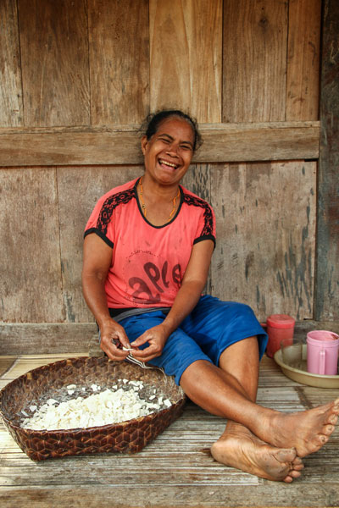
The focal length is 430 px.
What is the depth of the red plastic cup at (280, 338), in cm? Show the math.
Edges: (272, 314), (272, 358)
Real size ≈ 26.8 cm
Apparent size = 358 − 314 = 44 px
Depth = focal length × real size ÷ apparent size = 430 × 26.8 ÷ 44 = 261.9 cm
